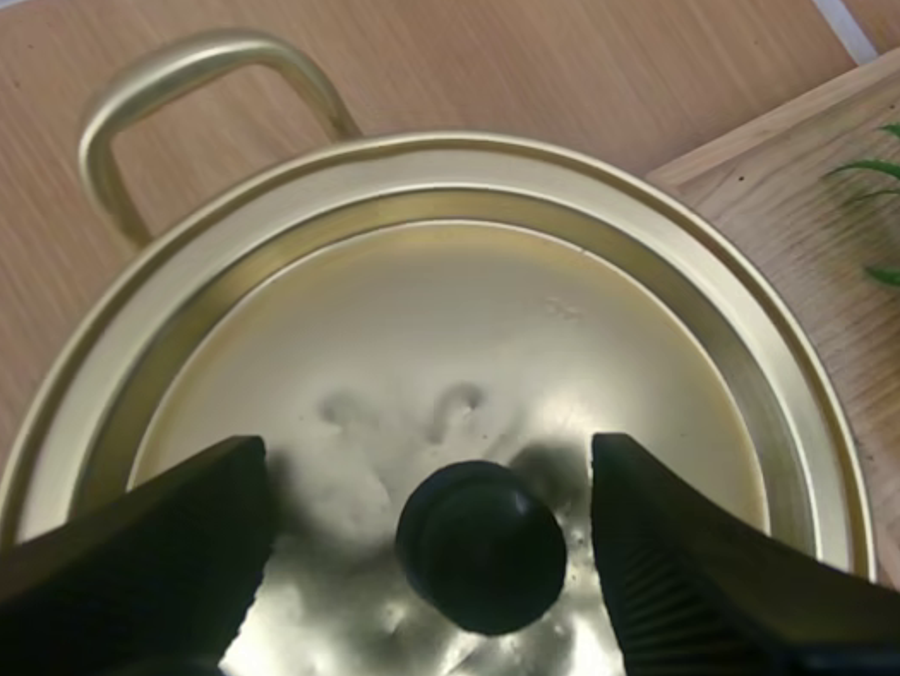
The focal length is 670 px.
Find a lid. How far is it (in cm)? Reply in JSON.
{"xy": [395, 306], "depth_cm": 14.3}
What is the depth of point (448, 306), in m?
0.14
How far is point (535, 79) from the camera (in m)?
0.24
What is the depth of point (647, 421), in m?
0.15
